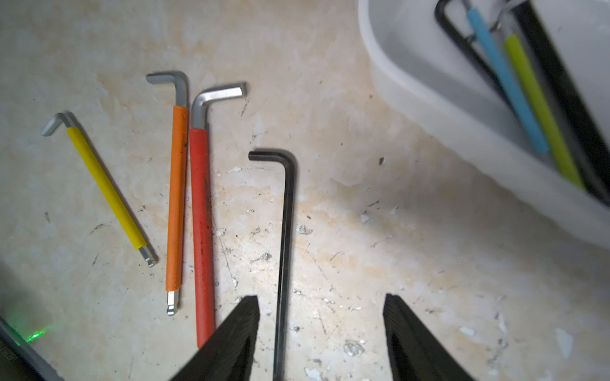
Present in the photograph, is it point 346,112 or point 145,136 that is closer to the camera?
point 346,112

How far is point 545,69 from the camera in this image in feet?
0.50

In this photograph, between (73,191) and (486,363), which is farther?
(73,191)

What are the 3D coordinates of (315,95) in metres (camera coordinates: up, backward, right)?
(0.072, -0.181, 0.005)

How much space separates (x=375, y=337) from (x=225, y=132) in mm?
207

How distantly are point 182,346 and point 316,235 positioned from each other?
6.23 inches

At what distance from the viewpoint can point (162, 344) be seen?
19.9 centimetres

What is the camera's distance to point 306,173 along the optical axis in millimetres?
184

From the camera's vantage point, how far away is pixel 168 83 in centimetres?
20.5

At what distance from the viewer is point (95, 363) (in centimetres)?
20.7

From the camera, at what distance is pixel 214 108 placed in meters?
0.20

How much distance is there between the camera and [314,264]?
0.18 m

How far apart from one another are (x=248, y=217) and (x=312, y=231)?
2.29 inches

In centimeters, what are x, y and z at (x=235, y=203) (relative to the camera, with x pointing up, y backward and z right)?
(-1.3, -19.3, -6.6)

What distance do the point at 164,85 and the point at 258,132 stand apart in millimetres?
107

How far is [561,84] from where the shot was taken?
0.15 meters

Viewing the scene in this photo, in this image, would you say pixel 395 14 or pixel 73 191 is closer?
pixel 395 14

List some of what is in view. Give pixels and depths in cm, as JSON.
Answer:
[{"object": "storage box", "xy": [429, 99], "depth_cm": 11.7}, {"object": "black hex key", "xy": [285, 230], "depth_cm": 18.0}, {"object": "thinner yellow-sleeved hex key", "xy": [106, 184], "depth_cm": 20.7}, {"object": "orange-sleeved hex key", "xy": [175, 198], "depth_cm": 19.3}, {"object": "blue-sleeved key", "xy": [504, 76], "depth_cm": 15.2}, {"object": "red-sleeved hex key", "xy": [201, 230], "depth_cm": 18.6}]
